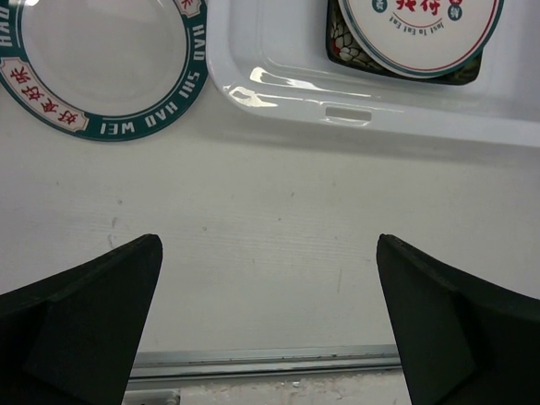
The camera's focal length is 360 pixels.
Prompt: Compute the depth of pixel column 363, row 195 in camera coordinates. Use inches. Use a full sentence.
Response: The estimated depth of pixel column 363, row 195 from the camera is 17.2 inches.

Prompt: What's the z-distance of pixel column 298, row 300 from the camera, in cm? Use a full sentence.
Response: In camera coordinates, pixel column 298, row 300 has a depth of 43.9 centimetres.

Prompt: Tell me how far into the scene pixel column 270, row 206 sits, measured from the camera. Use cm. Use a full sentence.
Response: The distance from the camera to pixel column 270, row 206 is 41.4 centimetres.

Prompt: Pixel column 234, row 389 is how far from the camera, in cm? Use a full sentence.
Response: In camera coordinates, pixel column 234, row 389 has a depth of 43.1 centimetres.

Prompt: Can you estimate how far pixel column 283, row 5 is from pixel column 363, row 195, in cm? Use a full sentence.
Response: Measured in 3D, the distance from pixel column 363, row 195 to pixel column 283, row 5 is 23.2 centimetres.

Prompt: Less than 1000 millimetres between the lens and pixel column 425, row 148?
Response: yes

